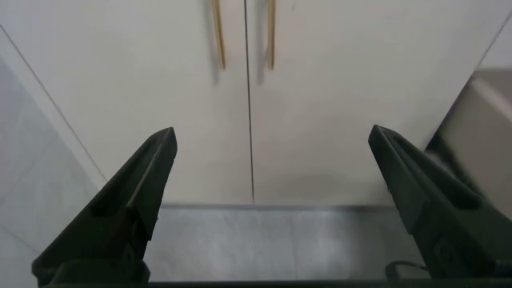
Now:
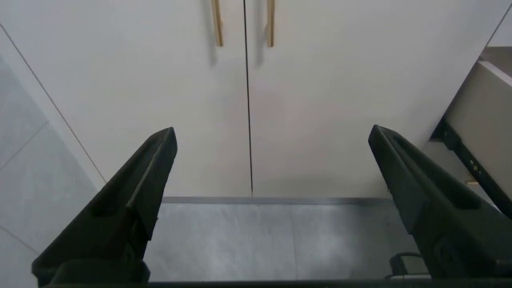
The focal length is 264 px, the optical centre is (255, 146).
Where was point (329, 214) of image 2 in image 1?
[328, 220]
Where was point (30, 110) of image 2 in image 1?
[41, 123]
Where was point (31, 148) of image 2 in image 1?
[42, 159]
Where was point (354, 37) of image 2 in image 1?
[350, 56]
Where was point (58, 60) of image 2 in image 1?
[69, 77]
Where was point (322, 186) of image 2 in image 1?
[321, 193]
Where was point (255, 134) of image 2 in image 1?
[256, 145]
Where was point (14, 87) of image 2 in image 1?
[28, 102]
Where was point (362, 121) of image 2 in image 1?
[359, 133]
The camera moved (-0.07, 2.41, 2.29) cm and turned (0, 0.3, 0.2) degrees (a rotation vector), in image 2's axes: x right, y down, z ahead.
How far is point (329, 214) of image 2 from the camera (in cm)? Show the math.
Match in image 1: (328, 220)
Lens distortion: small
Corrected for the turn = (328, 220) rotated by (0, -0.3, -0.2) degrees = (327, 220)
Shift in y = 220 − 214 = 6 px, too small to triangulate
Depth by eye ≈ 86.8 cm
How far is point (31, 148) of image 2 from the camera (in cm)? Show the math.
Match in image 1: (42, 159)
Lens distortion: small
Corrected for the turn = (42, 159) rotated by (0, -0.3, -0.2) degrees = (40, 160)
Shift in y = 160 − 148 = 12 px
Pixels from centre = 160 − 146 = 14 px
Depth = (focal length × move down − pixels from centre × move ahead) / shift = (264 × 2.41 − 14 × 2.29) / 12 = (636.24 − 32.06) / 12 = 604.18 / 12 = 50.3 cm
